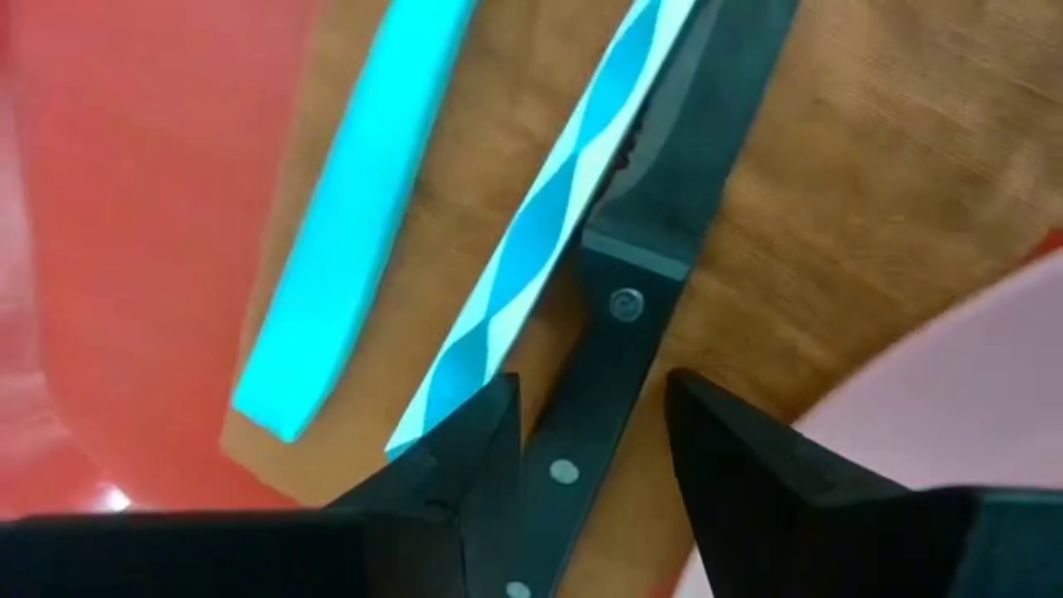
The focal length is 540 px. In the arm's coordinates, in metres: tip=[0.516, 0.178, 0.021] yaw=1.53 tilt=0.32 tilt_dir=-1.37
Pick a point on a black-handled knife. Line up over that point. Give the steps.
Black-handled knife: at (640, 283)
Going straight down, the gripper lands at: (594, 391)
Offset right in the picture ≈ 0.008 m
Offset up in the picture ≈ 0.026 m
Picture right, in the arm's axes = (cos(yaw), sin(yaw)) = (cos(1.53), sin(1.53)) = (0.041, 0.999)
Picture up, in the arm's axes = (-sin(yaw), cos(yaw)) = (-0.999, 0.041)
Move = offset right × picture right + offset up × picture up = 0.008 × (0.041, 0.999) + 0.026 × (-0.999, 0.041) = (-0.026, 0.009) m
Target = tip + move = (0.516, 0.178) + (-0.026, 0.009) = (0.490, 0.187) m
Distance to move = √((-0.026)² + 0.009²) = 0.028 m
Lined up before moving (within 0.02 m)? 0.028 ≥ 0.02, so no
